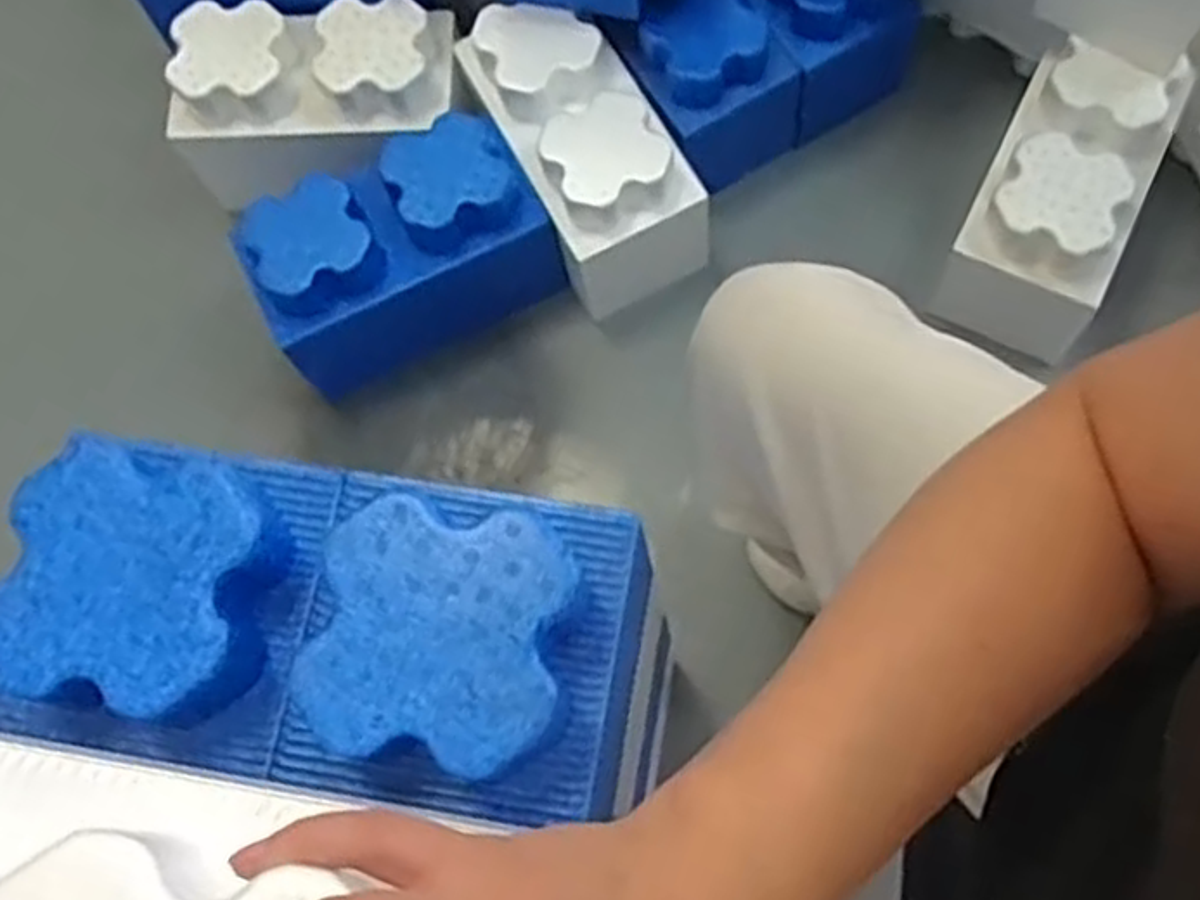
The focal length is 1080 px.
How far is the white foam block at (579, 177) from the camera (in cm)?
114.9
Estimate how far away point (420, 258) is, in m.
1.04
